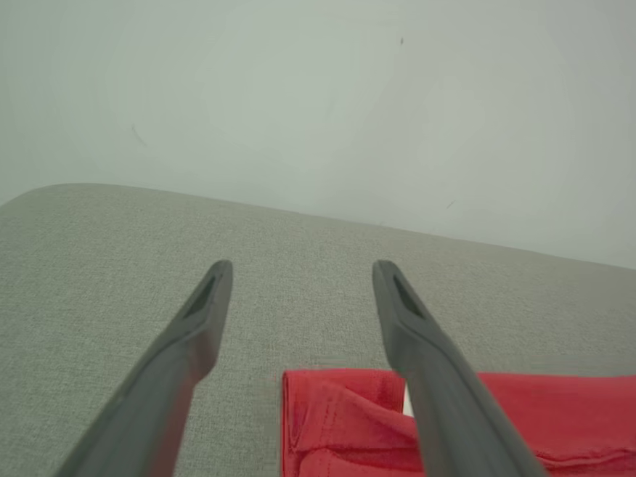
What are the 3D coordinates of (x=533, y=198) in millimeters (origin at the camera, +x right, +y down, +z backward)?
(401, -75, -688)

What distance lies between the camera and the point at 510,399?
0.26 metres

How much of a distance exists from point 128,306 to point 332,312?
161 millimetres

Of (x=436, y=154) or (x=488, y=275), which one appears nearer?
(x=488, y=275)

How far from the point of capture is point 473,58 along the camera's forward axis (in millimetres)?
560

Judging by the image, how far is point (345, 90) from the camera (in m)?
0.57

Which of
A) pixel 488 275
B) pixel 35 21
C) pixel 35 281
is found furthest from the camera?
pixel 35 21

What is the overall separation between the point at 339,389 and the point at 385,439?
38 millimetres

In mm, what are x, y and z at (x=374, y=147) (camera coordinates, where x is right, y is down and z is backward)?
(95, -155, -615)

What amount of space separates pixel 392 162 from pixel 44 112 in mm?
583

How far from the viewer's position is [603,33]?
560 millimetres

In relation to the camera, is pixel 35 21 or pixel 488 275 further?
pixel 35 21

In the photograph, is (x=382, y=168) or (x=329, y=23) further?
(x=382, y=168)

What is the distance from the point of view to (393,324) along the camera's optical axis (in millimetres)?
83

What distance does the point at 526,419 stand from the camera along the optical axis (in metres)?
0.25

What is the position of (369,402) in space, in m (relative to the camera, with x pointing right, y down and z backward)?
(0.031, 0.101, -0.224)

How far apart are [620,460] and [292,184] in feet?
1.72

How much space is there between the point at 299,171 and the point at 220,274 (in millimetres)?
541

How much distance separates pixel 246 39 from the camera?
0.52 metres

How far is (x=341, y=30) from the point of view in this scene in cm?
52.4

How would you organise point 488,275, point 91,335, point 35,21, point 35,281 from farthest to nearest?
point 35,21 > point 488,275 > point 35,281 > point 91,335

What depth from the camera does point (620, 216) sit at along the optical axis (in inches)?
28.40

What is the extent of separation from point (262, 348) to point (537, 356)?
0.24 m
